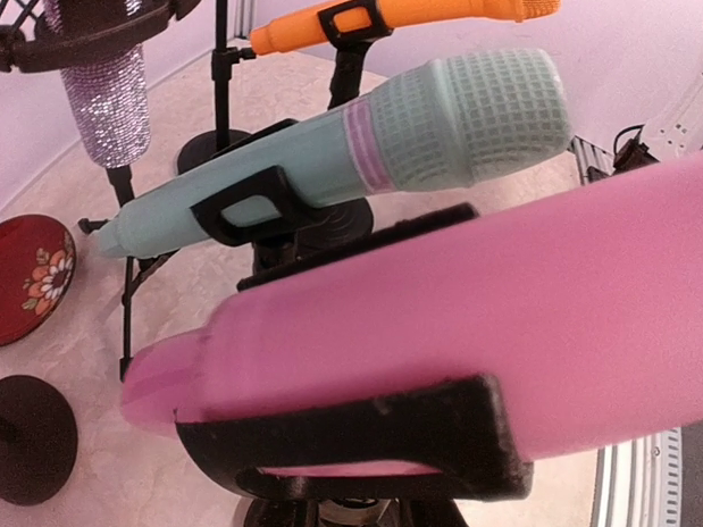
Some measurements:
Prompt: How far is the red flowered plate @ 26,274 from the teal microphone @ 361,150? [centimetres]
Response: Best guess: 37.8 centimetres.

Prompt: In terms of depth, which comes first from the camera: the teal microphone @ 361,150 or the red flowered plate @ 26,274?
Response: The teal microphone is the nearer one.

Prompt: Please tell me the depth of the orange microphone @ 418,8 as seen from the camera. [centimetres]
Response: Depth: 23.0 centimetres.

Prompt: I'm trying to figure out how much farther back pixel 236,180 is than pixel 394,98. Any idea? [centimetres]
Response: Roughly 2.7 centimetres farther from the camera.

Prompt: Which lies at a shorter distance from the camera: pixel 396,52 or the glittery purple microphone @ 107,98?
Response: Closer: the glittery purple microphone @ 107,98

